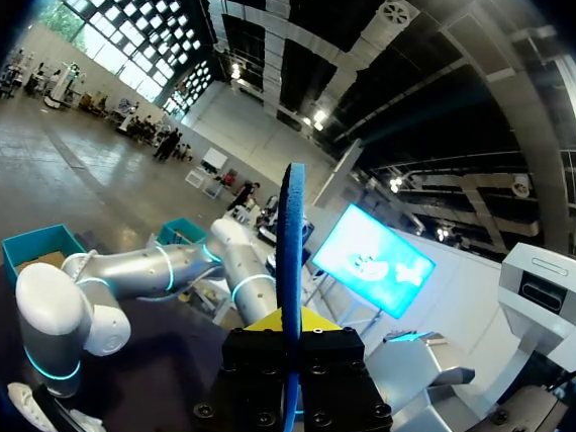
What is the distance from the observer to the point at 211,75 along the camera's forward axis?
8543 mm

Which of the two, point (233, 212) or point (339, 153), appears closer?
point (233, 212)

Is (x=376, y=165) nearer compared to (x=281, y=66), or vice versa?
(x=281, y=66)

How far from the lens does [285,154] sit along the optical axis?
846.7 cm

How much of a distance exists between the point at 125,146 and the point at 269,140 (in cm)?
572.8

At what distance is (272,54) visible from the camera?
19.143 feet

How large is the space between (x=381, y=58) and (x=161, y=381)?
254.50 inches

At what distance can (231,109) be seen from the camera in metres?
8.520

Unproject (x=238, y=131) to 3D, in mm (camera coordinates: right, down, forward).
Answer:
(-2108, -3640, 8497)

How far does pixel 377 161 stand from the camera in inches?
308.46

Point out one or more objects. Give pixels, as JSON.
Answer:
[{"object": "insole", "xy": [294, 262]}]

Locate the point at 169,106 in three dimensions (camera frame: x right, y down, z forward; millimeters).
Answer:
(-5503, -5089, 7846)

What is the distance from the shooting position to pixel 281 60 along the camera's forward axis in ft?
19.441

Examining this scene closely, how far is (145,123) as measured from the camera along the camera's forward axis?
6.973 metres

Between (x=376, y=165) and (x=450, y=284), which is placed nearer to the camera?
(x=450, y=284)

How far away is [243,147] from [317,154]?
3099 millimetres

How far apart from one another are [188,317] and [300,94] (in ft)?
28.240

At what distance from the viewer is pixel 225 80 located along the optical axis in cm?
862.2
